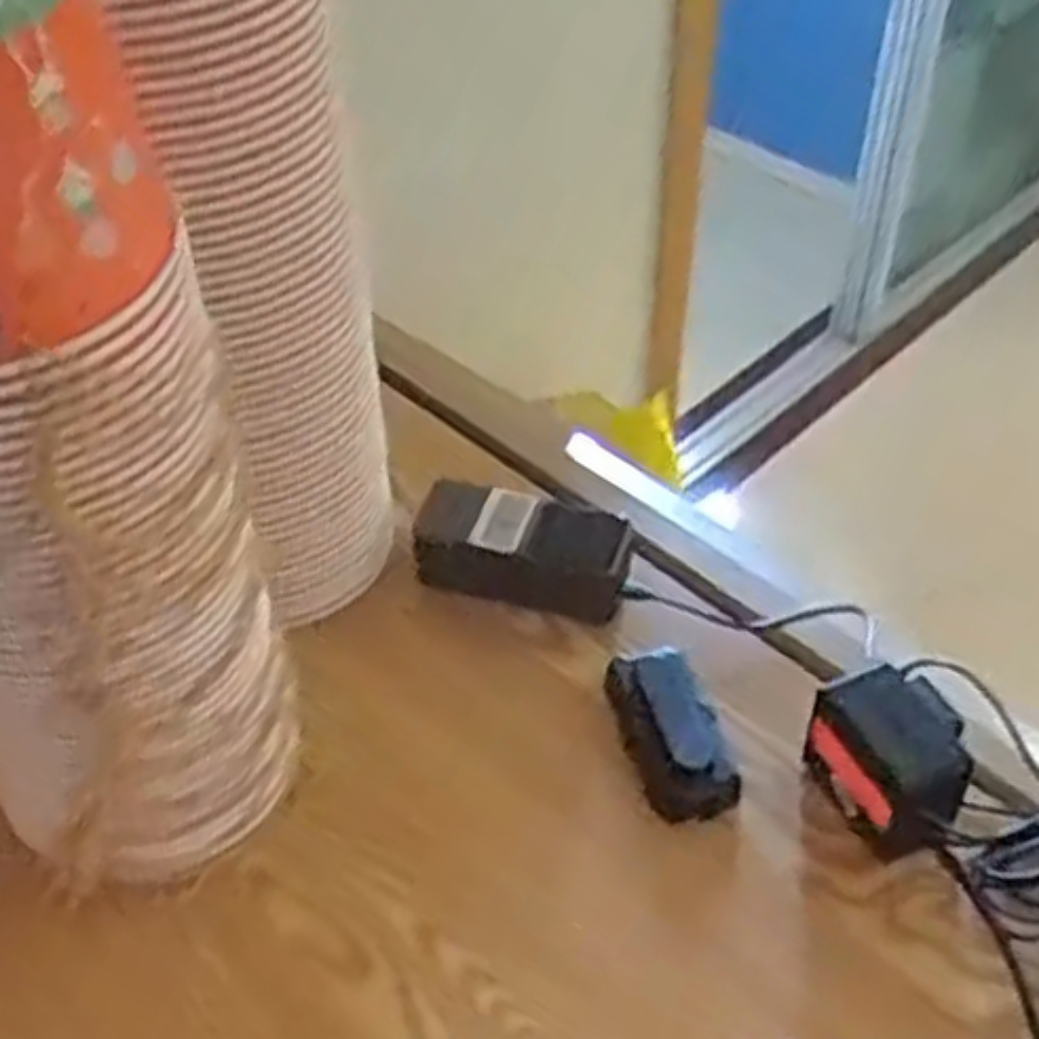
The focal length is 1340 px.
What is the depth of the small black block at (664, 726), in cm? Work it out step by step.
Opposite edges: (641, 652), (709, 821)
Actual size ≈ 10.4 cm
Size in the image = √((709 - 641)² + (821 - 652)²) = 182 px
Depth = focal length · actual size / size in the image = 1340 · 10.4 / 182 = 76.6 cm
